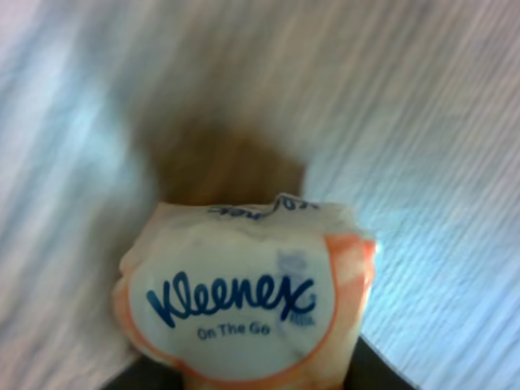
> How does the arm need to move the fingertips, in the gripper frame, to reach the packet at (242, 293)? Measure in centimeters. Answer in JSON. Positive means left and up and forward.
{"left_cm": 0.3, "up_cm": 2.8, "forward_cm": -2.1}
